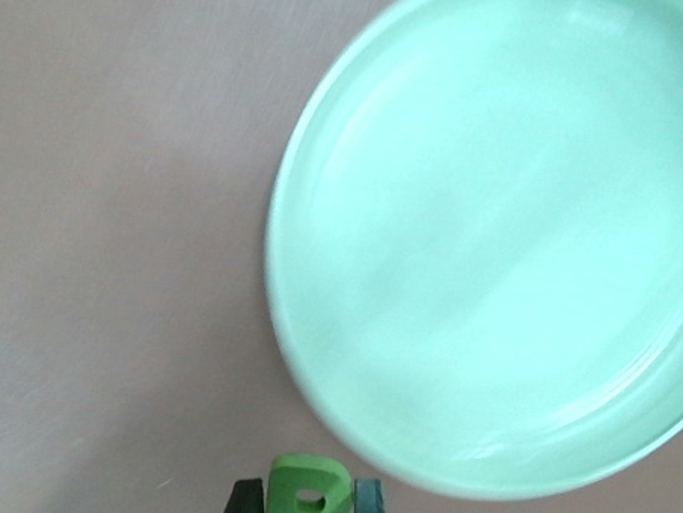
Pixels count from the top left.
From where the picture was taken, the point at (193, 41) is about 21.2cm away.
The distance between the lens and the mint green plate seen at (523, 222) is 23.3cm.
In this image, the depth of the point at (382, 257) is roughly 22.8cm.
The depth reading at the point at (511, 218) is 23.2cm.
